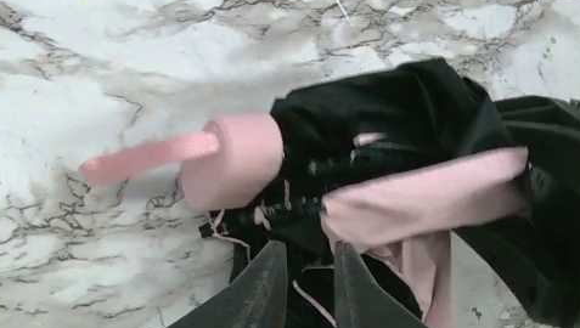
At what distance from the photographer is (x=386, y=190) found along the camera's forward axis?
0.184 metres

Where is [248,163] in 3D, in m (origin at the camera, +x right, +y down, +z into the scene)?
(-0.015, 0.000, 0.197)

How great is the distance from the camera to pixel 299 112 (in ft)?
0.690

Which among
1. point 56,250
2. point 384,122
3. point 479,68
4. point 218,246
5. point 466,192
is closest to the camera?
point 466,192

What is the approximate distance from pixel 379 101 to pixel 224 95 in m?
0.099

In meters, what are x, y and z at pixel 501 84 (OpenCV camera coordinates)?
(0.156, -0.059, 0.377)

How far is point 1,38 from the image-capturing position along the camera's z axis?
24.5 centimetres

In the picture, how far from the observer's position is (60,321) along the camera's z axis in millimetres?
234

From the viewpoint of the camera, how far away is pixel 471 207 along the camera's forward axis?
0.195 meters

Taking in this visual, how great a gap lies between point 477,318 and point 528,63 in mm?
199

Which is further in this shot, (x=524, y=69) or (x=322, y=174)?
(x=524, y=69)

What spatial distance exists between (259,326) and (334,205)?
0.306 ft

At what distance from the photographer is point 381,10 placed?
13.39 inches

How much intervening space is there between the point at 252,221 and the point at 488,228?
108 millimetres

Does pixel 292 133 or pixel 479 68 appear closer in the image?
pixel 292 133

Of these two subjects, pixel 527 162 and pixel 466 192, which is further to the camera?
pixel 527 162

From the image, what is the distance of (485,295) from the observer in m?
0.337

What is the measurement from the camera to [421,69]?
8.56 inches

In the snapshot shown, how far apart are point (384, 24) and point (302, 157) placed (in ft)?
0.552

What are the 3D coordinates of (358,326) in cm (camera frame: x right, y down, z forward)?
(1.1, 2.7, 8.4)

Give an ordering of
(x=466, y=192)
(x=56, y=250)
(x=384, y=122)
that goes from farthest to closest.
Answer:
1. (x=56, y=250)
2. (x=384, y=122)
3. (x=466, y=192)

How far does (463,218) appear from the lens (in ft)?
0.648

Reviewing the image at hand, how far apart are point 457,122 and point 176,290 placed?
153mm
